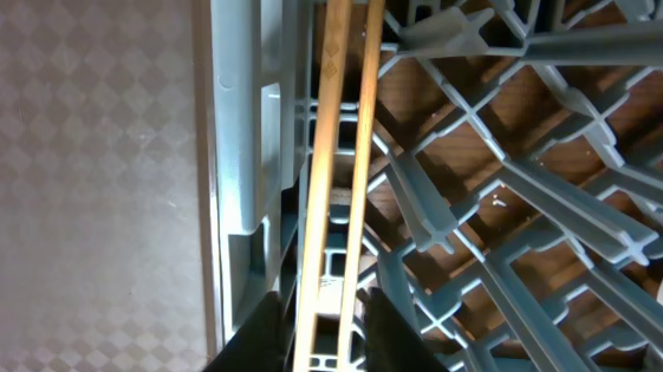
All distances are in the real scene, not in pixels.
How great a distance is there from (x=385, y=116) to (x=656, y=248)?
142mm

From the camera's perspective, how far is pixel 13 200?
206 millimetres

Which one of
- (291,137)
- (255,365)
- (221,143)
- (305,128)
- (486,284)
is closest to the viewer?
(255,365)

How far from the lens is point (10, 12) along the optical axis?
0.18 meters

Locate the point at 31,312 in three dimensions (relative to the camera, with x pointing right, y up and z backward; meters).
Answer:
(-0.186, -0.078, -0.229)

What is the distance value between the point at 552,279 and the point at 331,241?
0.12m

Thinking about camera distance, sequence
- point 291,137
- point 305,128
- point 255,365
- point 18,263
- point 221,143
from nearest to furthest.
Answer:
point 255,365 < point 221,143 < point 291,137 < point 305,128 < point 18,263

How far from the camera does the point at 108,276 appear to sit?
21.9 cm

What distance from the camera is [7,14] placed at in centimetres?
17.6

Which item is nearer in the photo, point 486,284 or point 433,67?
point 433,67

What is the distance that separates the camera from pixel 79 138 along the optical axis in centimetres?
19.4

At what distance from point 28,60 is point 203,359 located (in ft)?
0.63

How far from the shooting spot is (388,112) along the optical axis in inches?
7.42

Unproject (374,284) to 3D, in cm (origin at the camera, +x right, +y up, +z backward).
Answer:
(2.3, -5.3, -21.0)

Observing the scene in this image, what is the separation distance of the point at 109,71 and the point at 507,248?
21.9cm

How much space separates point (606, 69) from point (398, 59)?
0.303 feet

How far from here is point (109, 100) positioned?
0.19m

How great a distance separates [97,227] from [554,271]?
25.5cm

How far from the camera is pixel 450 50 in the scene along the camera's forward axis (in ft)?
0.33

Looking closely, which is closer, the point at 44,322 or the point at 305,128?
the point at 305,128

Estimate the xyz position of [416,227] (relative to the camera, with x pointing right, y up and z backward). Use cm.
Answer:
(2.6, -1.3, -11.8)

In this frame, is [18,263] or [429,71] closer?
[429,71]

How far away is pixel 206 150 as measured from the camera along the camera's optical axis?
0.19 m
